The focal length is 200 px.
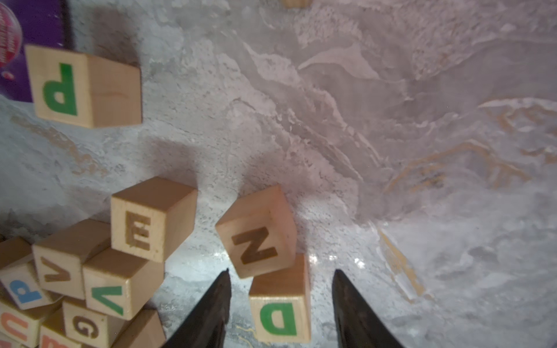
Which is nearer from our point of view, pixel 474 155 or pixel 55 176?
pixel 474 155

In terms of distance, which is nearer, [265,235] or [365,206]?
[265,235]

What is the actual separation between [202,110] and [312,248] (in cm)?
10.0

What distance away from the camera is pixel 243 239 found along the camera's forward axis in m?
0.091

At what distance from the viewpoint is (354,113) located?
10.0cm

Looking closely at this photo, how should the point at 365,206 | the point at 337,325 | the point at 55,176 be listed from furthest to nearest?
1. the point at 55,176
2. the point at 365,206
3. the point at 337,325

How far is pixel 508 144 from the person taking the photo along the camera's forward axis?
94 mm

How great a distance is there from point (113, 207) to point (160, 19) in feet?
0.303

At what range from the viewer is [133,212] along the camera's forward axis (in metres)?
0.096

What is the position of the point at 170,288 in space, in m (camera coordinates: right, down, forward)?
(-0.080, 0.082, 0.145)

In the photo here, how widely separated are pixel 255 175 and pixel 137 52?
89 mm

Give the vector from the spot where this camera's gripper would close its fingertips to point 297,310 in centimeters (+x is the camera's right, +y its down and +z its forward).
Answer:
(0.9, 1.4, 0.2)

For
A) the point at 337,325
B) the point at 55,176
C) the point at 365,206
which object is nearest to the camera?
the point at 337,325

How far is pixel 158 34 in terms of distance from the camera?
10.3 centimetres

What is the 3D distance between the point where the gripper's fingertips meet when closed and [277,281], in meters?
0.009

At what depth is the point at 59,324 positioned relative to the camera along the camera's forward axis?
13.2 cm

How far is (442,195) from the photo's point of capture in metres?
0.104

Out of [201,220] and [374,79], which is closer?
[374,79]

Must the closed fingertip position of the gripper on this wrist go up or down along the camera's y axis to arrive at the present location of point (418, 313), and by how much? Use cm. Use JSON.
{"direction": "down", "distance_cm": 3.3}

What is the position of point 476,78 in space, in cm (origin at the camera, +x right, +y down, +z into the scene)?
(9.1, -3.9, 9.0)

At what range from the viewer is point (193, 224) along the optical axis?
0.126 metres

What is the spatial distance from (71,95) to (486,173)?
198 mm

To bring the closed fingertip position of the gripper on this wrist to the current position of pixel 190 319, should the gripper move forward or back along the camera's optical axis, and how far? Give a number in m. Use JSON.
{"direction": "back", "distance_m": 0.029}

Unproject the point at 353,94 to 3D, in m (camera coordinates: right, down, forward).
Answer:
(0.038, -0.036, 0.098)

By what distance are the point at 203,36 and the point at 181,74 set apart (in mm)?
22

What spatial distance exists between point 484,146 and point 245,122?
12.1cm

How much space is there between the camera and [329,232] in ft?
0.385
